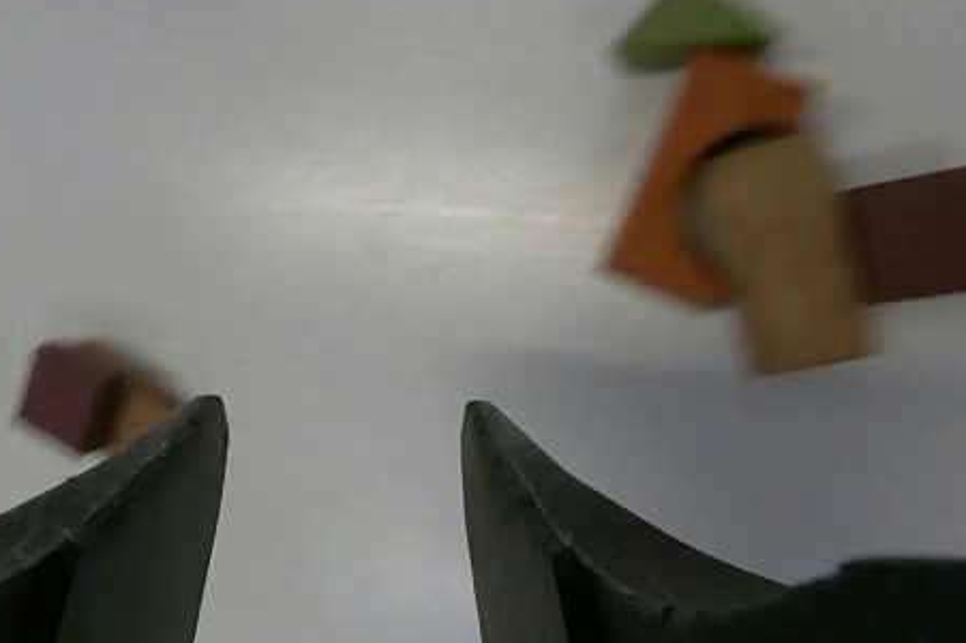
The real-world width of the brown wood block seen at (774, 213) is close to 3.1 cm.
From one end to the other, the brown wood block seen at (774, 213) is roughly 5.8 cm.
